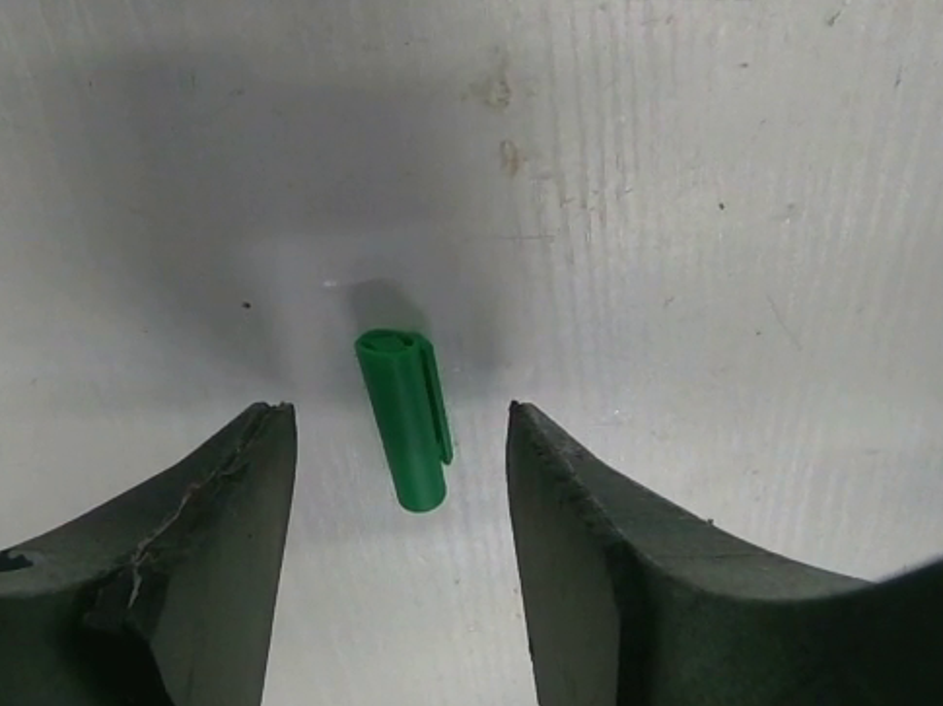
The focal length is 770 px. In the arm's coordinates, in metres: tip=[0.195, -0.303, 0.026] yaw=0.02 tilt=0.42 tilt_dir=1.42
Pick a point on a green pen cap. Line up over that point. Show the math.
Green pen cap: pixel (399, 358)
Spot straight below the gripper: (397, 414)
Offset right in the image ≈ 0.000 m
Offset up in the image ≈ 0.013 m
Image right, in the arm's axes = (cos(yaw), sin(yaw)) = (cos(0.02), sin(0.02)) = (1.000, 0.020)
Image up, in the arm's axes = (-sin(yaw), cos(yaw)) = (-0.020, 1.000)
Move = offset right × image right + offset up × image up = 0.000 × (1.000, 0.020) + 0.013 × (-0.020, 1.000) = (0.000, 0.013) m
Goal = tip + move = (0.195, -0.303) + (0.000, 0.013) = (0.195, -0.290) m
Length of the move = √(0.000² + 0.013²) = 0.013 m
Lined up already (within 0.02 m)? 0.013 < 0.02, so yes
